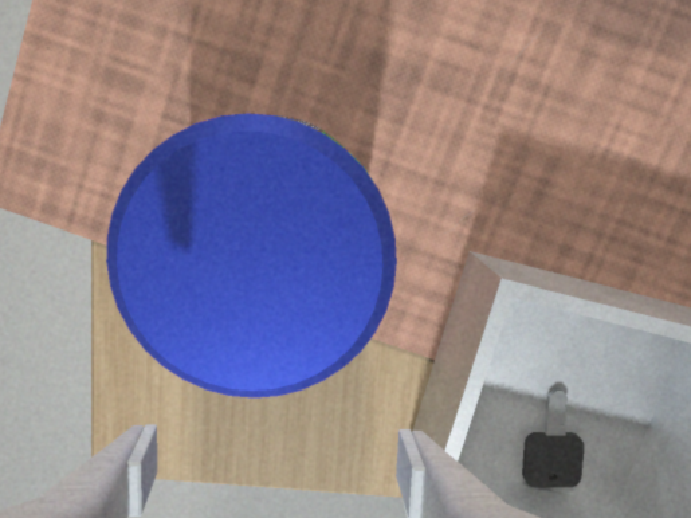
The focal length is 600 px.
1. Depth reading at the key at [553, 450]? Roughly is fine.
10 inches from the camera.
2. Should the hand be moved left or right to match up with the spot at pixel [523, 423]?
The answer is right.
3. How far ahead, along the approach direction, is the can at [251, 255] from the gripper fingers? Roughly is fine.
About 1 inch, forward only.
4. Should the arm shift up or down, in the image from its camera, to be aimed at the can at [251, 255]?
Camera frame says up.
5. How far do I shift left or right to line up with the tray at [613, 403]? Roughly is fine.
Around 6 inches to the right.
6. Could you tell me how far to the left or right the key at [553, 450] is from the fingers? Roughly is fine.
5 inches to the right, more or less.
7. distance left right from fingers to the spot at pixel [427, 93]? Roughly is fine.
Roughly 2 inches to the right.
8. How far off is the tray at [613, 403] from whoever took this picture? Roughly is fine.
It's 10 inches away.
